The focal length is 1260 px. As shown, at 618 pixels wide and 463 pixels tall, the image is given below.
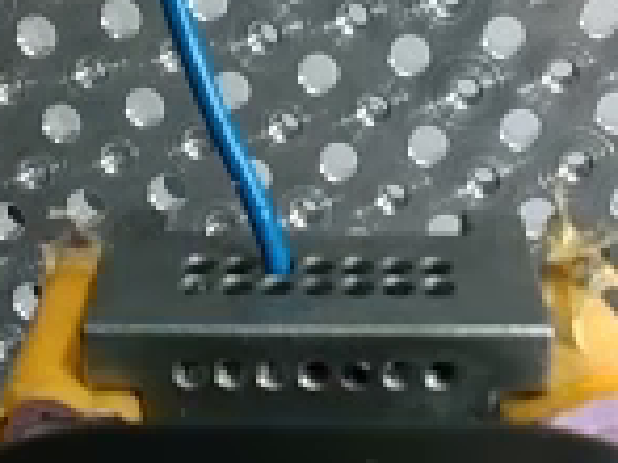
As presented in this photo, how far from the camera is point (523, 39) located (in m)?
0.263

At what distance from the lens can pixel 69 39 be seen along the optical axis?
0.278 meters

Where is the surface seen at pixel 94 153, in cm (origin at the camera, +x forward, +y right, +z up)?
(28.6, -4.9, 1.8)

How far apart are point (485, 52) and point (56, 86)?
9.6 cm

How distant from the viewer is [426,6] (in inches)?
10.37

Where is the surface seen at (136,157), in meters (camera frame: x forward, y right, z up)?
(0.285, -0.039, 0.017)

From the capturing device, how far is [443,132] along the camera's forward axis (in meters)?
0.271

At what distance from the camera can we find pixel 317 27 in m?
0.269

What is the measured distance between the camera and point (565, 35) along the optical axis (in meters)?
0.261

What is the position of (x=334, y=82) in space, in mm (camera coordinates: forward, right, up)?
(272, 5, 32)

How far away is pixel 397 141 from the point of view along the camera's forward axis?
0.897 ft

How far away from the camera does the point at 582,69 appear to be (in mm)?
262

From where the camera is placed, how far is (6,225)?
296 millimetres
